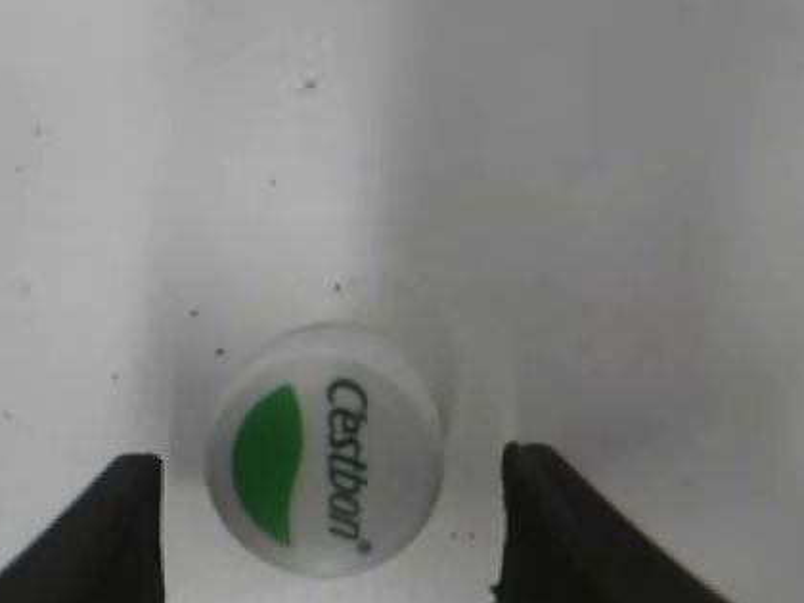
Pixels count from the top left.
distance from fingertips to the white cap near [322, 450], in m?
0.015 meters
